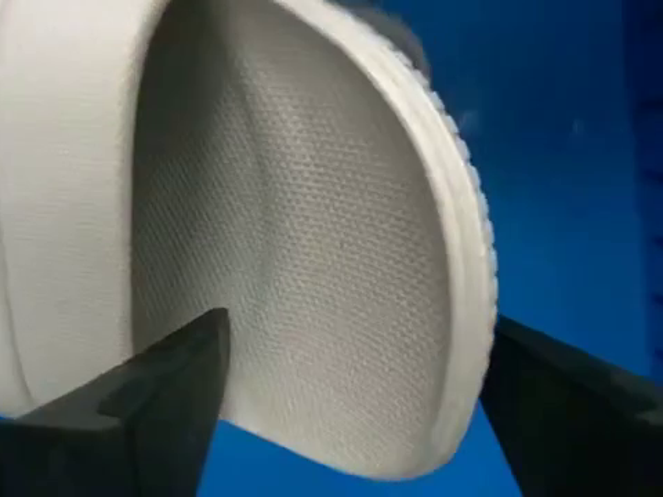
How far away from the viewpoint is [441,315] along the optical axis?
0.09 m

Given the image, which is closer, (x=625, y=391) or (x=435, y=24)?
(x=625, y=391)

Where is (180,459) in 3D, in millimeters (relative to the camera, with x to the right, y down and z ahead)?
(-26, 36, 74)

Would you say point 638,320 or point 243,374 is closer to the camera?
point 243,374

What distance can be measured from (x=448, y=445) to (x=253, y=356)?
0.155 feet

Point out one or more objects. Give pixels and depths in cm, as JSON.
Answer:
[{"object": "pale slide", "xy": [315, 235], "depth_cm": 9.5}]

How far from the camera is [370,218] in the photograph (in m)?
0.09

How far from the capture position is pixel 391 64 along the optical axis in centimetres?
7.9

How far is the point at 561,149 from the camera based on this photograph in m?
0.21

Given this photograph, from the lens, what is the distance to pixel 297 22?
0.264 feet

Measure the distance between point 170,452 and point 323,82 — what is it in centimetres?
7.0

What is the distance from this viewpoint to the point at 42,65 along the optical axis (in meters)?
0.09

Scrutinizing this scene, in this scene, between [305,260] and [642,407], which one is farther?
[305,260]

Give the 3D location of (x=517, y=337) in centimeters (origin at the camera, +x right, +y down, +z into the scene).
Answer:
(3.5, 1.7, 8.8)

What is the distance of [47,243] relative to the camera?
0.304 feet

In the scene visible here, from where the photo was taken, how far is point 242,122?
9.5 cm

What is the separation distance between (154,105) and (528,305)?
202mm
